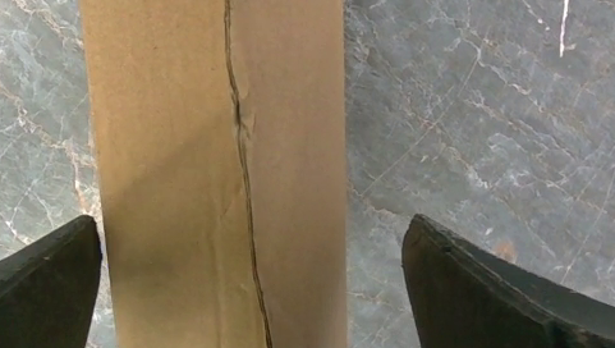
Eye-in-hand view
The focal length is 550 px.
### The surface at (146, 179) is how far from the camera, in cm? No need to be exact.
13

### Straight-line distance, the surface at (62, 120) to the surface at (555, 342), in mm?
283

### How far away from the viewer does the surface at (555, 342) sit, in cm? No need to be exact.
8

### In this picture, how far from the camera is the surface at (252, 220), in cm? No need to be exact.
13

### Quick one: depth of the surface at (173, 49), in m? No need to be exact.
0.12

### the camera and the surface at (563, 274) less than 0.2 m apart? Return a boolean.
false

